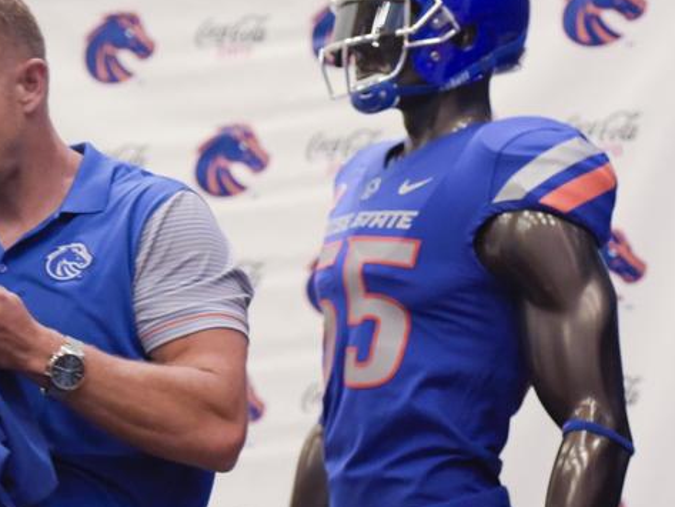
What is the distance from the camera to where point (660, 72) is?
23.0 feet

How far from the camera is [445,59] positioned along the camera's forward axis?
5128mm

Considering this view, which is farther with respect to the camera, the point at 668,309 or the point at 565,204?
the point at 668,309

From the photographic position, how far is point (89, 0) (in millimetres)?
8173

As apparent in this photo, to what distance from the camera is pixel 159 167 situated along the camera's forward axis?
8.04 metres

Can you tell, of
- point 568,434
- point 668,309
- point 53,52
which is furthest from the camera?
point 53,52

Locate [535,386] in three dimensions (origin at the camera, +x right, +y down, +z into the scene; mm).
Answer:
(243, 162, 4763)

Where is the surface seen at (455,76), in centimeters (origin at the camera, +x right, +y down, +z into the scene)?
(16, -23, 516)

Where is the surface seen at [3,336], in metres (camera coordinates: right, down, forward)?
(-0.39, 0.10, 4.57)

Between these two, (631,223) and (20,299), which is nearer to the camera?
(20,299)

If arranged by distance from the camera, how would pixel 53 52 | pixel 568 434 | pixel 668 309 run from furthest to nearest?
1. pixel 53 52
2. pixel 668 309
3. pixel 568 434

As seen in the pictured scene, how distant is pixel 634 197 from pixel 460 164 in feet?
6.69

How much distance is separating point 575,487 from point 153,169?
3.54 metres

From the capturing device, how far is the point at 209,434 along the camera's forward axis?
15.5 feet

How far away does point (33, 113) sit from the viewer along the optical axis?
518cm

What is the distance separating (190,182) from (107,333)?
10.2 ft

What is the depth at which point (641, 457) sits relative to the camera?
22.4 feet

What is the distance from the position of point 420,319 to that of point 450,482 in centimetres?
23

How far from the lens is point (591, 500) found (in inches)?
179

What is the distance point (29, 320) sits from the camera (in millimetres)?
4607

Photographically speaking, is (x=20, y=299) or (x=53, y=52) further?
(x=53, y=52)

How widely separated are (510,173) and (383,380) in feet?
1.00

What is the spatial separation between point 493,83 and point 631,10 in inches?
14.2
